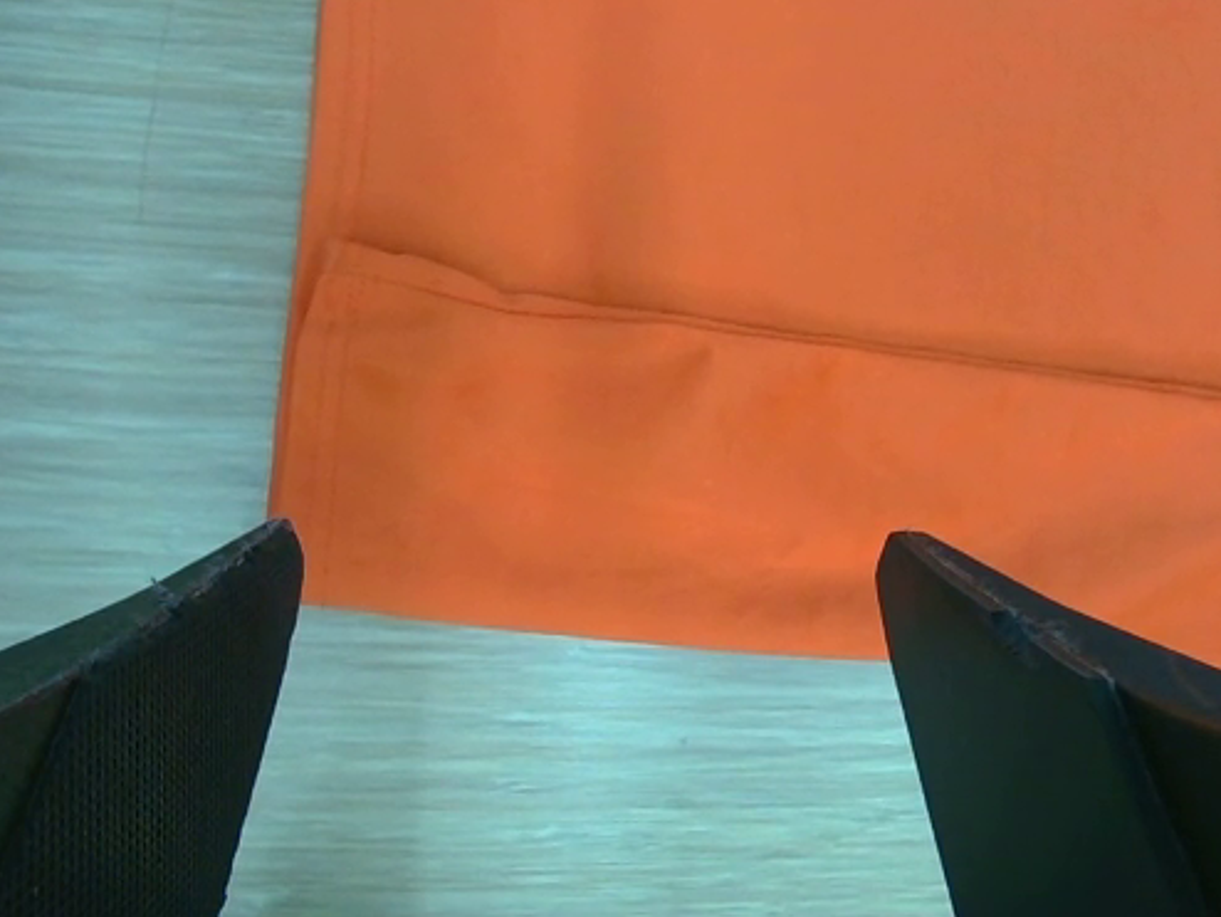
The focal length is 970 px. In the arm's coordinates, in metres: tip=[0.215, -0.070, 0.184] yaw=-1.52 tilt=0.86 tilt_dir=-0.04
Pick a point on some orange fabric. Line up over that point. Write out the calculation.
Orange fabric: pixel (792, 198)
Where the gripper would land: (547, 470)
Offset right in the picture ≈ 0.082 m
Offset up in the picture ≈ 0.091 m
Picture right, in the arm's axes = (cos(yaw), sin(yaw)) = (cos(-1.52), sin(-1.52)) = (0.051, -0.999)
Picture up, in the arm's axes = (-sin(yaw), cos(yaw)) = (0.999, 0.051)
Move = offset right × picture right + offset up × picture up = 0.082 × (0.051, -0.999) + 0.091 × (0.999, 0.051) = (0.095, -0.077) m
New position = tip + move = (0.215, -0.070) + (0.095, -0.077) = (0.310, -0.147) m
Distance to move = √(0.095² + (-0.077)²) = 0.122 m
Lined up before the move (within 0.02 m)? 0.122 ≥ 0.02, so no
